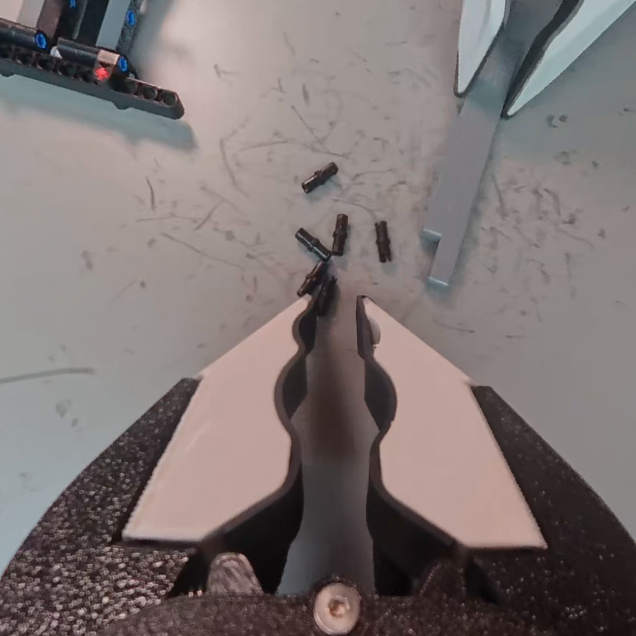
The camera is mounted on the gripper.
Please tell me the depth of the grey table at (60, 332) as seen from the camera.
6.2 in
distance camera pixel (321, 427)
5.9 in
I'm trying to figure out if pixel (101, 474) or pixel (622, 338) is closer to the camera. Which?
pixel (101, 474)
I'd like the distance from the camera to pixel (436, 493).
2.7 in
From where the camera is, is pixel (42, 429) the more distant one compared to pixel (87, 121)? Return a boolean.
false
